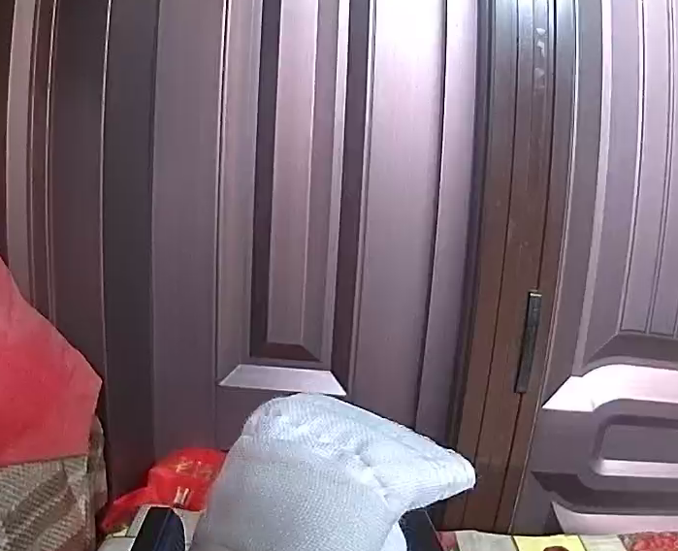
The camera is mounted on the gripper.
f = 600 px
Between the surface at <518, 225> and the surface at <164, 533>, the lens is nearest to the surface at <164, 533>.
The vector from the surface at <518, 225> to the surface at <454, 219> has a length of 119mm.
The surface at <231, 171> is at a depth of 909mm.
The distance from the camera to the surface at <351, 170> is 902mm.
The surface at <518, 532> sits 992mm from the camera.
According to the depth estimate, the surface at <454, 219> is 869mm from the camera.
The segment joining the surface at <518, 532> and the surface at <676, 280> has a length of 532mm.
